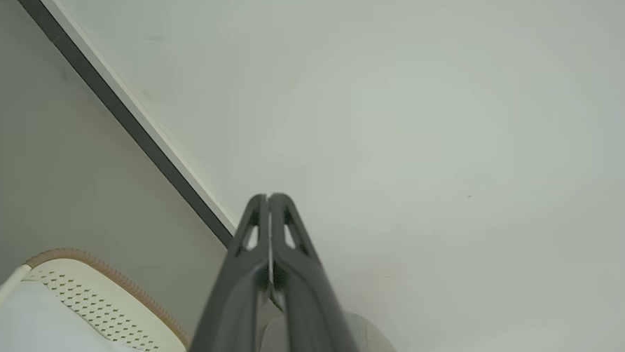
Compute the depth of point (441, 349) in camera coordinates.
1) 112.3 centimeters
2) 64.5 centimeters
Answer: 1
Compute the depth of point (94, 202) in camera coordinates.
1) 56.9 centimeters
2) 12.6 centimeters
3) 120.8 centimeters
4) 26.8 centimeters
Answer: 1
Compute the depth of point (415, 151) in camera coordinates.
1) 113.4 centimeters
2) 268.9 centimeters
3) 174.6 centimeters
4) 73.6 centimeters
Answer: 4
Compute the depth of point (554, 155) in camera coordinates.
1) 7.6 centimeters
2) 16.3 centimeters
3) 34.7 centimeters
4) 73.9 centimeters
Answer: 4
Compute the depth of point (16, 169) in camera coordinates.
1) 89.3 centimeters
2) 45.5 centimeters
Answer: 2
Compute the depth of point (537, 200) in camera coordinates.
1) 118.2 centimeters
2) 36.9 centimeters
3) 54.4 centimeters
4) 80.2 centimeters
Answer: 4
